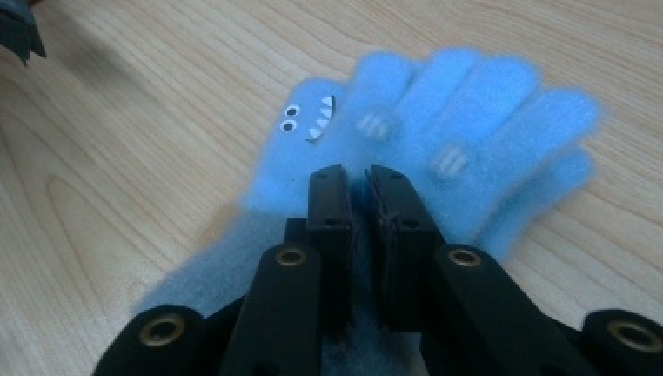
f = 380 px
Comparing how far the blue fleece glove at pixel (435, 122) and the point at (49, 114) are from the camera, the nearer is the blue fleece glove at pixel (435, 122).
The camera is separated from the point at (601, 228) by 12.0cm.
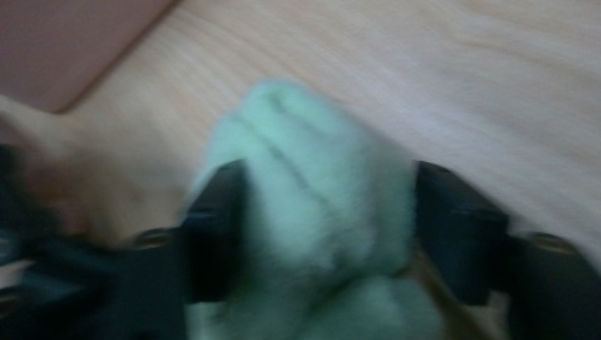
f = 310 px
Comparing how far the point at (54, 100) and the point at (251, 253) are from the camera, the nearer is the point at (251, 253).
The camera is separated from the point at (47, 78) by 18.5cm.
